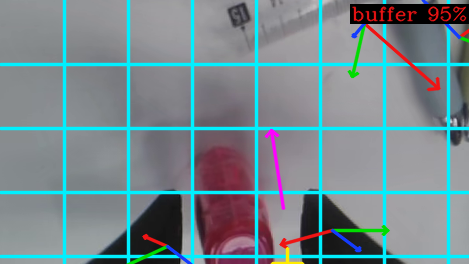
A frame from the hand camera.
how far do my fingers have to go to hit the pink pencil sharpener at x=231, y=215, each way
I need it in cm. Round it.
Left 0 cm, up 1 cm and back 2 cm
